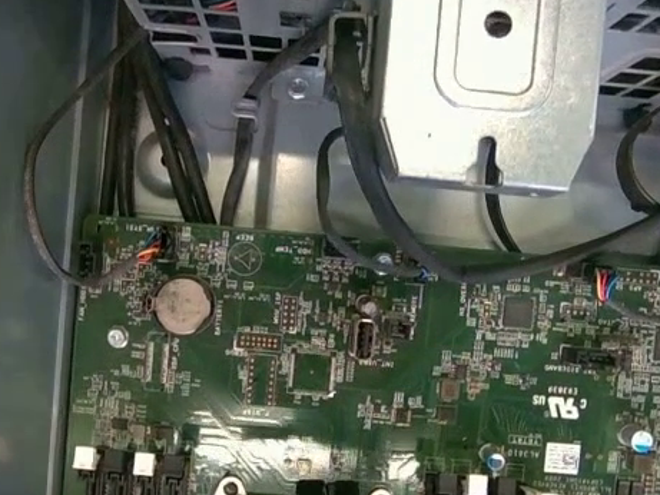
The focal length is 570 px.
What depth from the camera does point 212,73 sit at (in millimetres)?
226

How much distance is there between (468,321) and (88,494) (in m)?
0.153

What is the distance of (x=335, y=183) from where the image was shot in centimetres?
22.3

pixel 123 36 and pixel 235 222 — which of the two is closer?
pixel 123 36

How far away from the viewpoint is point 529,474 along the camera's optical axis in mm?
211

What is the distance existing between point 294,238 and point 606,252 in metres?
0.120

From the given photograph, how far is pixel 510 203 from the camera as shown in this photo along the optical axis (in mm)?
227

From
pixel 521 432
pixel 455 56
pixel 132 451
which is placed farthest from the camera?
pixel 521 432

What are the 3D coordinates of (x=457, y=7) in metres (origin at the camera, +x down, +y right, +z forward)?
(-0.053, 0.028, 0.131)

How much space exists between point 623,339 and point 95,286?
0.626 feet

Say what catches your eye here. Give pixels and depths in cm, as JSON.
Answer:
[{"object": "green board", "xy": [315, 365], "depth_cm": 20.7}, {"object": "grey drive cage", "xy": [494, 65], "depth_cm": 13.1}, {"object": "coin battery", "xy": [185, 305], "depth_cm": 19.9}]

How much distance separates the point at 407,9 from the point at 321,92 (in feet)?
0.311

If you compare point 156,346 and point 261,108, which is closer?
point 156,346

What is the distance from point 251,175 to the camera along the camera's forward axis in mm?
223

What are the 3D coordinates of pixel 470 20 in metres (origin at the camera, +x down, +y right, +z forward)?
(-0.050, 0.031, 0.131)

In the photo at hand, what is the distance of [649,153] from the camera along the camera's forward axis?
233 mm

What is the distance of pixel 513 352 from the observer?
0.212 meters

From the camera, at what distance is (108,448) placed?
7.88 inches
